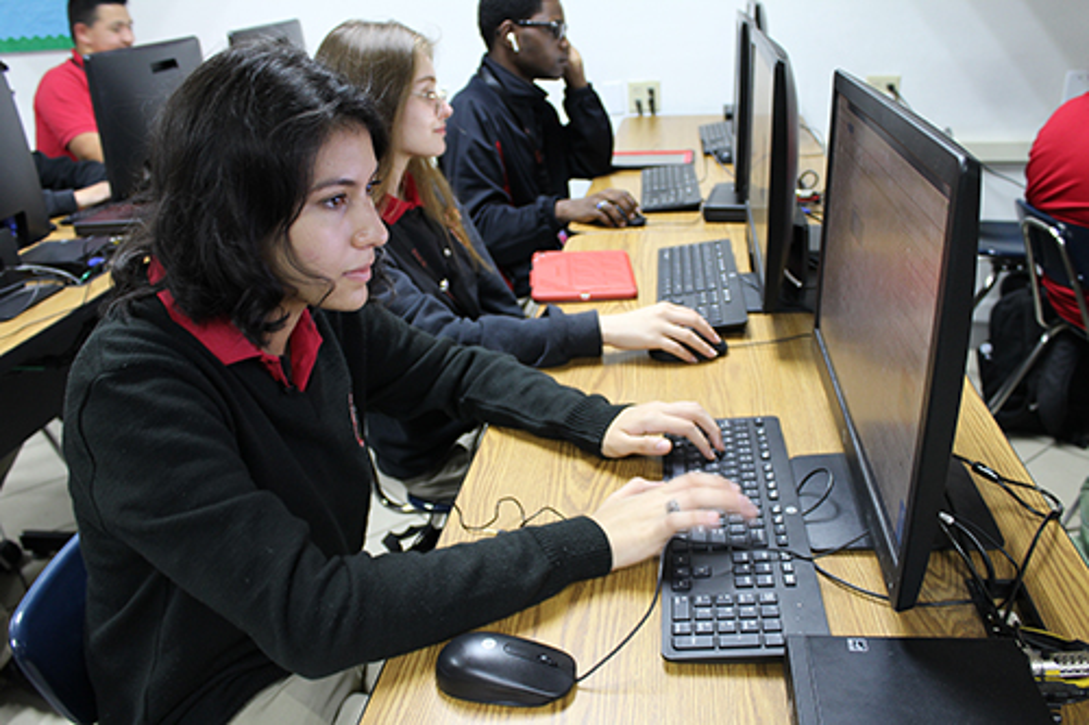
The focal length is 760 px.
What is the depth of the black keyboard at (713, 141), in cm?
245.9
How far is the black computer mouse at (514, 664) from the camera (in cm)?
66.1
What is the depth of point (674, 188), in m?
2.055
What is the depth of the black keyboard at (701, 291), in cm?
142.2
